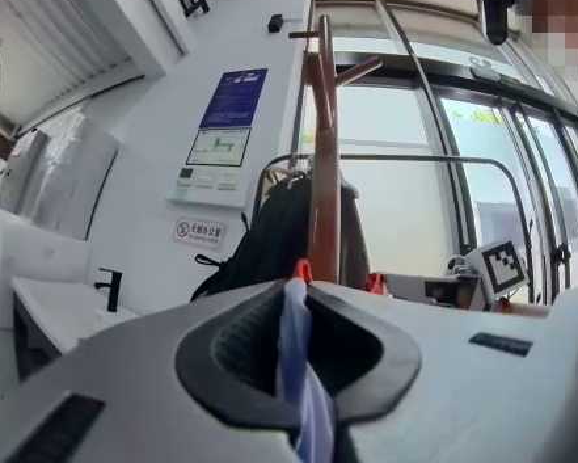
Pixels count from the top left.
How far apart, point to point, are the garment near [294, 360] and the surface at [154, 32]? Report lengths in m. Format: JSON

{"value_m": 1.926}

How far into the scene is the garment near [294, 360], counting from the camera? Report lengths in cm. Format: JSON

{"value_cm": 9.6}

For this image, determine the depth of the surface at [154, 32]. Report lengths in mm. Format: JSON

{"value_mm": 800}

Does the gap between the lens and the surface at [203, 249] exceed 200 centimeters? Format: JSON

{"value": false}

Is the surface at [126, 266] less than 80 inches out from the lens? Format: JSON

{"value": true}

